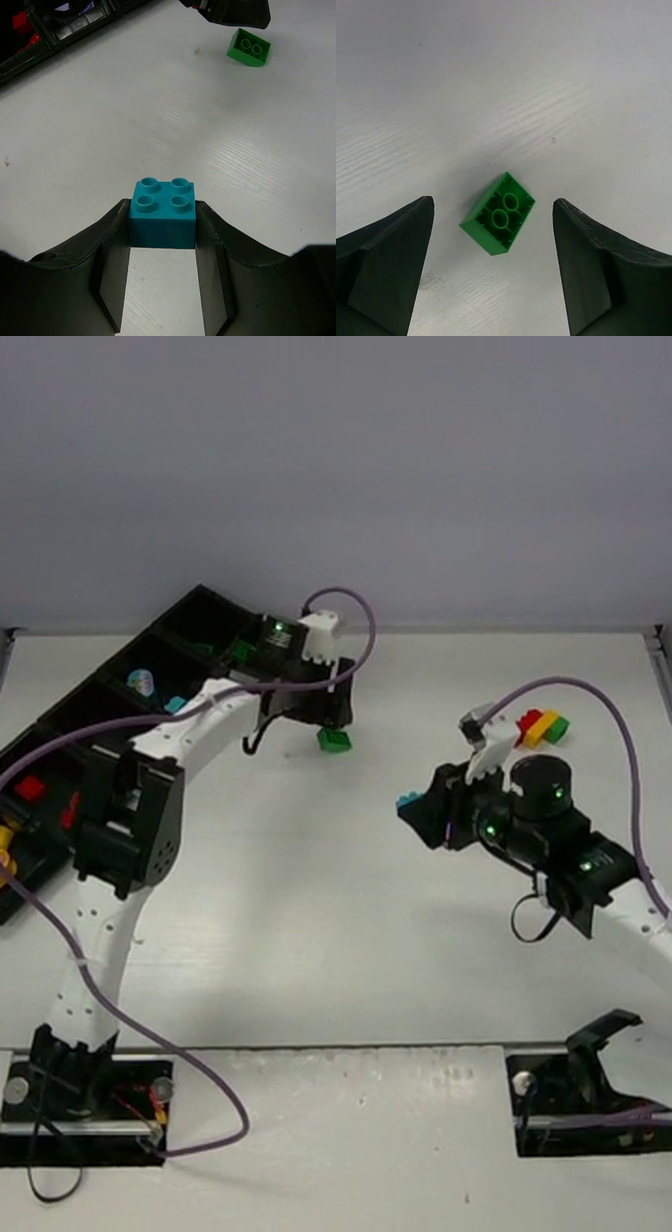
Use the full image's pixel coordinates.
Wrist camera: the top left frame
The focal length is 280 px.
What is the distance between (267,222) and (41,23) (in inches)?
17.61

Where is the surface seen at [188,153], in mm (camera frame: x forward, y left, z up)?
(352, -26, 18)

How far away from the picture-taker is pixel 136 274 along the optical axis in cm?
32.6

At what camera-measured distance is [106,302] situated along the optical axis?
0.269 ft

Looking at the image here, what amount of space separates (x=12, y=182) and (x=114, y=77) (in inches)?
9.27

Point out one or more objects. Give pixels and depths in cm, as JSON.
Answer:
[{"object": "green brick", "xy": [248, 48], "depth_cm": 34.9}, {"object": "teal brick", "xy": [163, 214], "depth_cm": 12.7}]

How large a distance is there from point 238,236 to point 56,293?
61 mm

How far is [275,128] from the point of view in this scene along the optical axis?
326 millimetres

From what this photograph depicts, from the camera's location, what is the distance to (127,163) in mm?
377

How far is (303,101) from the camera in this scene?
0.32m

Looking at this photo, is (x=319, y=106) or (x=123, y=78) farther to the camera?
(x=123, y=78)

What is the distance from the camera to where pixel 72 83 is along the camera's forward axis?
46.1 cm

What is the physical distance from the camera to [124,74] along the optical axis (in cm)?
42.8

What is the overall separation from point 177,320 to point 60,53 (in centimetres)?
47.0

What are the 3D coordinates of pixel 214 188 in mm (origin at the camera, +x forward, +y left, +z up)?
(327, -55, -24)

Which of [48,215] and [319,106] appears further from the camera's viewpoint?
[48,215]

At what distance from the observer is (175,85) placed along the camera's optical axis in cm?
39.0

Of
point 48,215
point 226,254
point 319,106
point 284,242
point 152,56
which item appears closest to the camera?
point 226,254
